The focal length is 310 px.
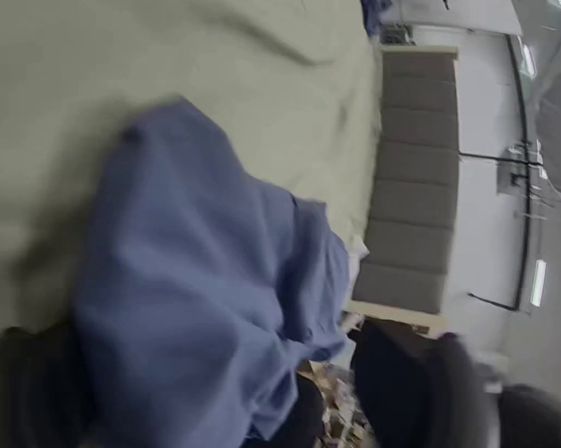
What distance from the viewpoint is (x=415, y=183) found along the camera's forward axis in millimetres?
1131

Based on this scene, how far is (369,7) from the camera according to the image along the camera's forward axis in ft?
2.08

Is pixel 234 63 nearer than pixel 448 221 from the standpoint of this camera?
Yes

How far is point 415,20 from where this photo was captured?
2290mm

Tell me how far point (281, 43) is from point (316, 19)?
110mm

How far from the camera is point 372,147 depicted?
969 mm

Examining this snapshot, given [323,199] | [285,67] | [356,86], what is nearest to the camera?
[285,67]

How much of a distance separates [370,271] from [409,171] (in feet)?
1.35

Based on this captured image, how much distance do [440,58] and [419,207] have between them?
0.70m

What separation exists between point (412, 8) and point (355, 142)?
2.80 m

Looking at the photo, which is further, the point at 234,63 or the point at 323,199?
the point at 323,199

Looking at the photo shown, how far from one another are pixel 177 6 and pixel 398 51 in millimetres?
1467

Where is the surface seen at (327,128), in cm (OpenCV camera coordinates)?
(5.7, -11.1, 35.1)

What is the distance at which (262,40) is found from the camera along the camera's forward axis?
162 mm

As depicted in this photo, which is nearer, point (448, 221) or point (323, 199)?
point (323, 199)

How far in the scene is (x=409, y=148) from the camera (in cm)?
115.2

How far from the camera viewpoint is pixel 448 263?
1.08 m

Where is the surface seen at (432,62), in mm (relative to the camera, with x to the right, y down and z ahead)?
(716, -698, 1167)

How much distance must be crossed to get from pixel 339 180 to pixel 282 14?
0.32 m

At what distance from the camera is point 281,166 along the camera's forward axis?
0.768 ft

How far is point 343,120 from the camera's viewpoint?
1.446ft

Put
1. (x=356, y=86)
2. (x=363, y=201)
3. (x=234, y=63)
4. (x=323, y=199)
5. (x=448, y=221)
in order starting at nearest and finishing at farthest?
1. (x=234, y=63)
2. (x=323, y=199)
3. (x=356, y=86)
4. (x=363, y=201)
5. (x=448, y=221)

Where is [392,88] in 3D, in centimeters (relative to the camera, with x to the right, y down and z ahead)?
(50.7, -57.4, 121.1)
